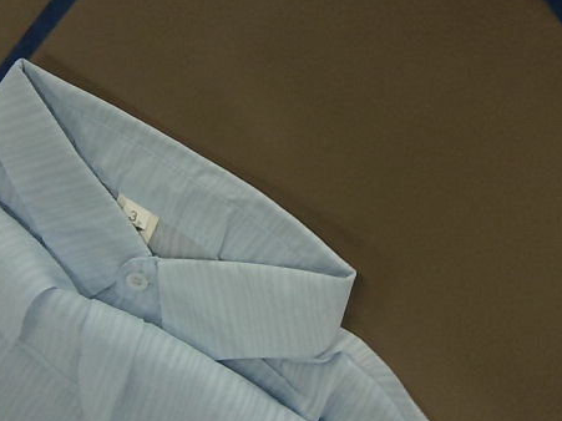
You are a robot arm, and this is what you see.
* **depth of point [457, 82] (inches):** 10.0
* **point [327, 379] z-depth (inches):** 11.6
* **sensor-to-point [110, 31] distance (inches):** 10.9
